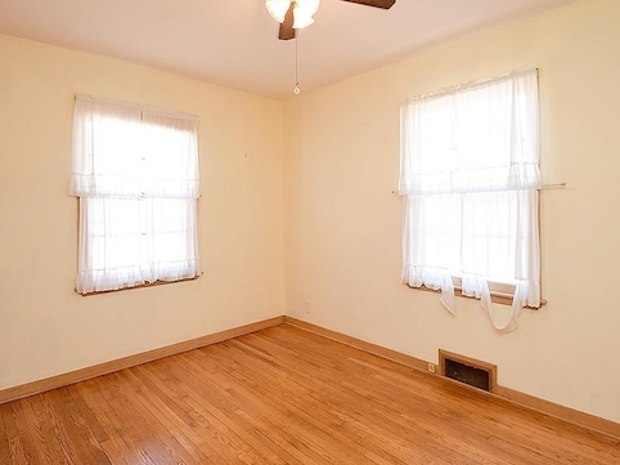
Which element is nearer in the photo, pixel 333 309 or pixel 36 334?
pixel 36 334

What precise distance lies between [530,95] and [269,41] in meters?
1.99

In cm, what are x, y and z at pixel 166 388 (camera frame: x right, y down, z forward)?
(-117, 127, 292)

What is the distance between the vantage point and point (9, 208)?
8.86 ft

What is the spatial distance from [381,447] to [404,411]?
18.5 inches

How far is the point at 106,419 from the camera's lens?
249 cm

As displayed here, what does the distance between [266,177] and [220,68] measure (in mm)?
1386

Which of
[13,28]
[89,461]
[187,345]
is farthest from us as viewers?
[187,345]

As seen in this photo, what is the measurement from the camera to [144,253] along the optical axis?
133 inches

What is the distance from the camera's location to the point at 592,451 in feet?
6.88

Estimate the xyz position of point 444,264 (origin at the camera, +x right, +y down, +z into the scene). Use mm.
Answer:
(1139, 268, 2983)

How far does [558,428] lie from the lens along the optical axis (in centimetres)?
233

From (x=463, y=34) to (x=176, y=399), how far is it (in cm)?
361

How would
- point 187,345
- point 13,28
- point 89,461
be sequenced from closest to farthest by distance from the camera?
point 89,461, point 13,28, point 187,345

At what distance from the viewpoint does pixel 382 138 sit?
3.40 m

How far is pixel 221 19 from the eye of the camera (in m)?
2.44

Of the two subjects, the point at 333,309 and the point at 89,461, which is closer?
the point at 89,461

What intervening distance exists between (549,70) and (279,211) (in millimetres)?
3080

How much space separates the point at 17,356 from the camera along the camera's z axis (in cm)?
276

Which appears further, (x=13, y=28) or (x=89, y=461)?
(x=13, y=28)

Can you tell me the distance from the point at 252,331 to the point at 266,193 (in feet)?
5.51

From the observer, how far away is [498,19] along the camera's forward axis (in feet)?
8.20

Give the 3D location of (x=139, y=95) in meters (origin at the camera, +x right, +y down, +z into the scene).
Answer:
(-1.62, -1.30, 3.30)
